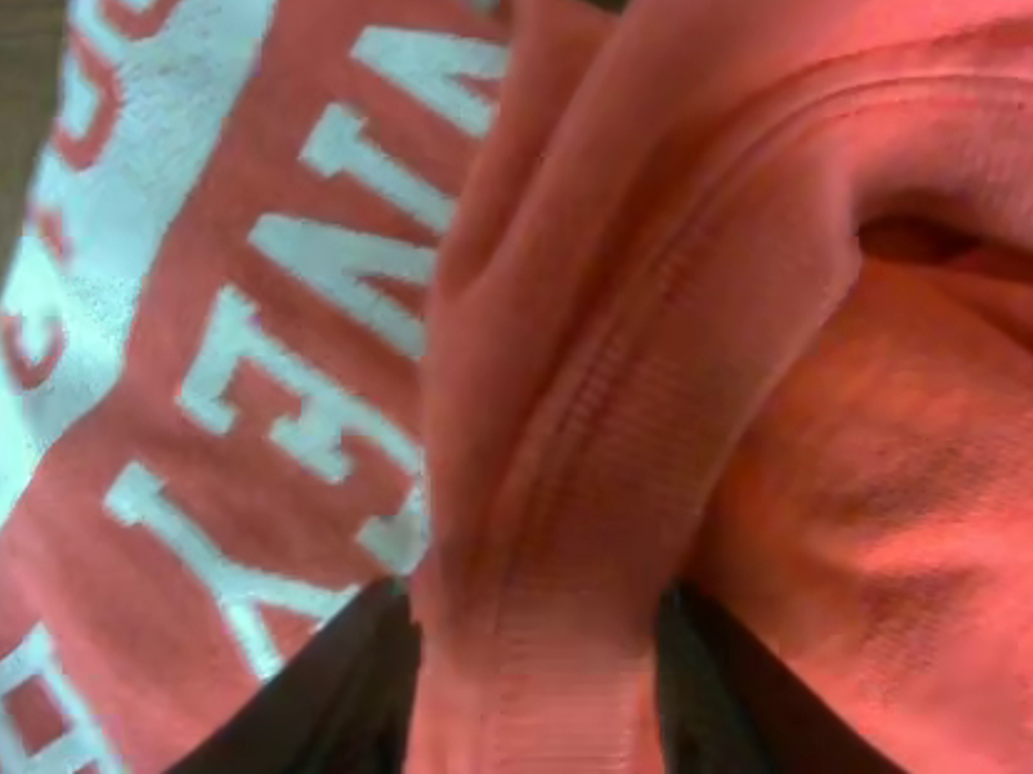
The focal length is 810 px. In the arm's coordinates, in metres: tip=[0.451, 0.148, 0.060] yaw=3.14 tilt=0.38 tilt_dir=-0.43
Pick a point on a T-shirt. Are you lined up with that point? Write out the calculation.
T-shirt: at (785, 284)
Where the gripper would land: (531, 620)
Offset right in the picture ≈ 0.025 m
Offset up in the picture ≈ 0.041 m
Picture right, in the arm's axes = (cos(yaw), sin(yaw)) = (cos(3.14), sin(3.14)) = (-1.000, 0.002)
Picture up, in the arm's axes = (-sin(yaw), cos(yaw)) = (-0.002, -1.000)
Move = offset right · picture right + offset up · picture up = 0.025 · (-1.000, 0.002) + 0.041 · (-0.002, -1.000) = (-0.025, -0.041) m
New position = tip + move = (0.451, 0.148) + (-0.025, -0.041) = (0.426, 0.107) m
Length of the move = √((-0.025)² + (-0.041)²) = 0.048 m
Lined up (within 0.02 m)? 0.048 ≥ 0.02, so no
